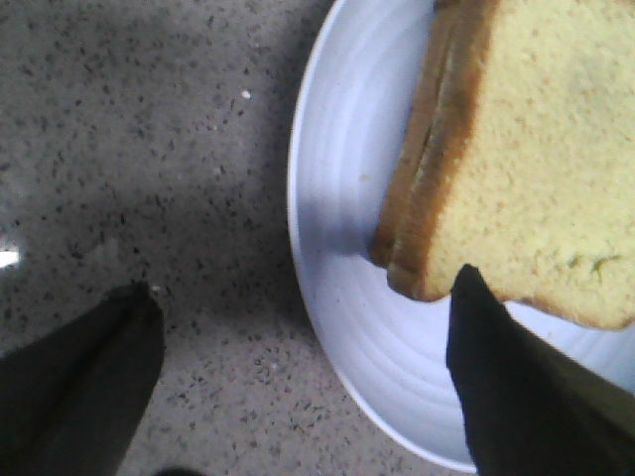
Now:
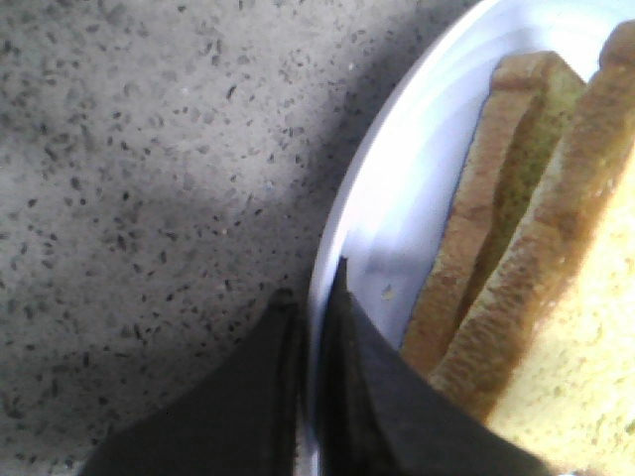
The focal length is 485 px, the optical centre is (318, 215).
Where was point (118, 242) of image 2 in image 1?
[139, 133]
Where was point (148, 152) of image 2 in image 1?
[154, 67]
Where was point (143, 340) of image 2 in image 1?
[162, 207]
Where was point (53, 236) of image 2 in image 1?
[93, 127]
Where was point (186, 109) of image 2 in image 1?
[179, 36]
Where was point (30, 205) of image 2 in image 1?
[75, 105]
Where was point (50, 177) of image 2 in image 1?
[87, 85]
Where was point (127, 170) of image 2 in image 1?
[140, 80]
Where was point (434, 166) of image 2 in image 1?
[385, 77]
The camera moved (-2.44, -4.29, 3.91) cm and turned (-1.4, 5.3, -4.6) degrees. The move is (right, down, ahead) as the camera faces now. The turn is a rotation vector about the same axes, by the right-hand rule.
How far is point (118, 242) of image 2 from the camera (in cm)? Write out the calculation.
Same point in image 1: (139, 133)
Lens distortion: small
Corrected for the turn = (139, 133) rotated by (1.4, -5.3, 4.6) degrees = (93, 101)
Parallax in y = 101 - 242 = -141 px
Pixels from centre = 101 - 215 = -114 px
Depth = (focal length * move down - pixels from centre * move ahead) / parallax = (485 * (-4.29) - (-114) * 3.91) / (-141) = (-2080.65 - (-445.74)) / (-141) = -1634.91 / (-141) = 11.6 cm
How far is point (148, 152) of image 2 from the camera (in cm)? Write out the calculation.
Same point in image 1: (154, 67)
Lens distortion: small
Corrected for the turn = (154, 67) rotated by (1.4, -5.3, 4.6) degrees = (114, 33)
Parallax in y = 33 - 152 = -119 px
Pixels from centre = 33 - 215 = -182 px
Depth = (focal length * move down - pixels from centre * move ahead) / parallax = (485 * (-4.29) - (-182) * 3.91) / (-119) = (-2080.65 - (-711.62)) / (-119) = -1369.03 / (-119) = 11.5 cm
